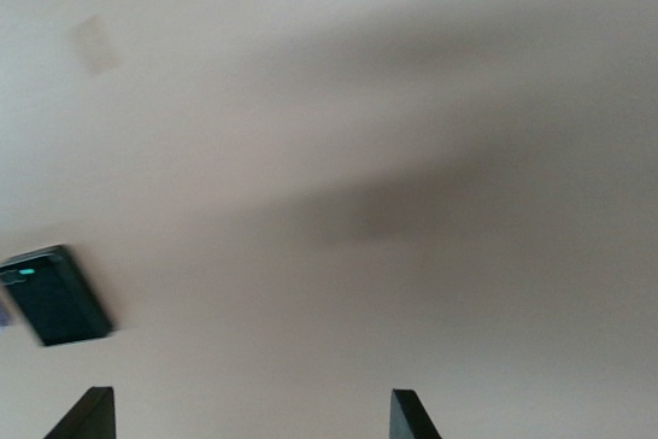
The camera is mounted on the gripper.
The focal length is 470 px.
Input: what's the forward distance to the small black phone at (53, 294) from the fingertips along the gripper's pointing direction
Options: 42 centimetres | 21 centimetres
Output: 21 centimetres
Input: How much lateral travel brings the tool tip in line with the small black phone at (53, 294)?
Options: left 17 centimetres | right 17 centimetres
Output: left 17 centimetres
